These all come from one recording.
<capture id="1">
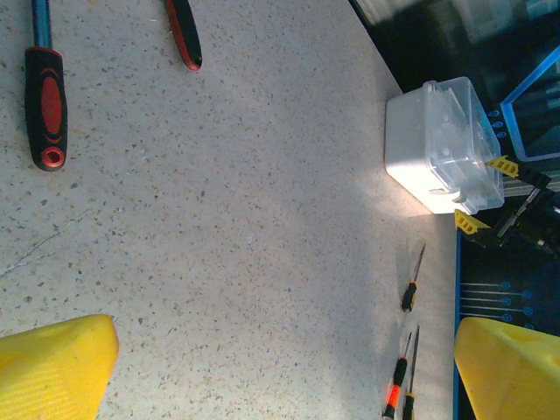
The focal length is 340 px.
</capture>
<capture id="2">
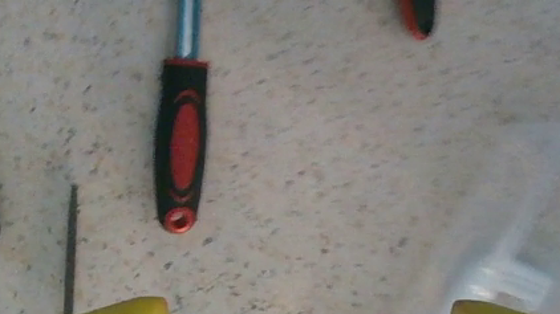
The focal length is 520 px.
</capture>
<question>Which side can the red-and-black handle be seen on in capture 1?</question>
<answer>Left</answer>
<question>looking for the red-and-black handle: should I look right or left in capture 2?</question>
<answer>Left</answer>
